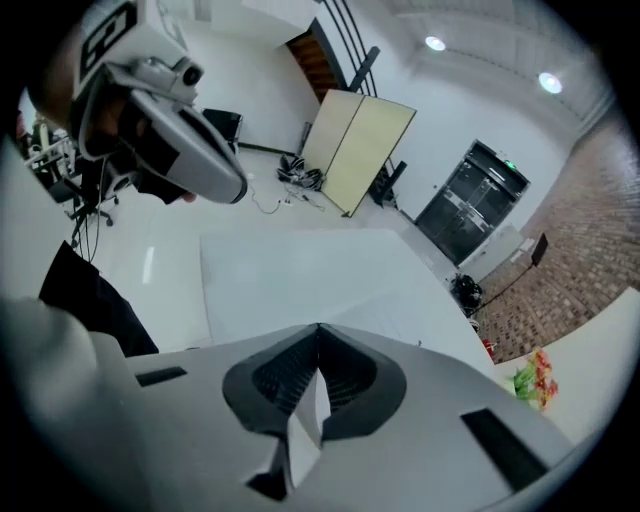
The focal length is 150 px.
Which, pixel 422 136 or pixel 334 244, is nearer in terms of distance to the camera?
pixel 334 244

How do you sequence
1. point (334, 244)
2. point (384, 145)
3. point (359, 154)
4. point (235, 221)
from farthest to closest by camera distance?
point (359, 154) → point (384, 145) → point (235, 221) → point (334, 244)

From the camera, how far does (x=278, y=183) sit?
7.646 ft

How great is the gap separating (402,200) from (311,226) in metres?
4.213

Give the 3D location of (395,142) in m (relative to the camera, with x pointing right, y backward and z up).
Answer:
(0.999, -1.619, 1.444)

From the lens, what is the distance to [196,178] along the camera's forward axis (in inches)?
3.71

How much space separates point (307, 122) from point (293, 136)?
1.854ft

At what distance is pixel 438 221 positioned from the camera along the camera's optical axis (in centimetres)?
389.8

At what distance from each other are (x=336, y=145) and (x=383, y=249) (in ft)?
8.486

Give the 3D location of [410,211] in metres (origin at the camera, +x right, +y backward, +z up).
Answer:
(2.994, -4.474, 1.323)

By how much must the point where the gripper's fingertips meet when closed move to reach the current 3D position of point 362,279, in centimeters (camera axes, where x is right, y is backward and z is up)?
(9.3, -19.1, -0.4)

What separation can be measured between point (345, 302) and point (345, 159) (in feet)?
8.453

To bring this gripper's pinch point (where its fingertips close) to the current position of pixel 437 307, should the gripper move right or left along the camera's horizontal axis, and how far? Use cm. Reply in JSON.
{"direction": "right", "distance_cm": 32.8}

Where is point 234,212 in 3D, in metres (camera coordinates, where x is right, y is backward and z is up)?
(-0.897, -1.436, 0.409)

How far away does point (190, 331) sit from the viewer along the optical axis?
602 mm

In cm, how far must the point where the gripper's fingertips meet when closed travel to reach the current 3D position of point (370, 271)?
25.0

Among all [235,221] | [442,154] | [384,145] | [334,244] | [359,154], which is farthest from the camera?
[442,154]

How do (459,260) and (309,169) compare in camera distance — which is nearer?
(309,169)

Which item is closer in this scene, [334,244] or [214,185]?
[214,185]

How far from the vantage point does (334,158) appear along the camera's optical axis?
2.375 m

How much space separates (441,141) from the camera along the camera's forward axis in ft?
10.345

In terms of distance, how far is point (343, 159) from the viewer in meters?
2.254

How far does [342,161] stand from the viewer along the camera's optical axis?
2.278 meters

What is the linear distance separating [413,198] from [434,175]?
98.4cm

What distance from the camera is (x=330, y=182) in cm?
256.0

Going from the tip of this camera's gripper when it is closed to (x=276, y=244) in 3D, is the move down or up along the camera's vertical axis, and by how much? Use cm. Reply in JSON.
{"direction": "up", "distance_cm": 6.6}

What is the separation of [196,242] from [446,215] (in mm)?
5573
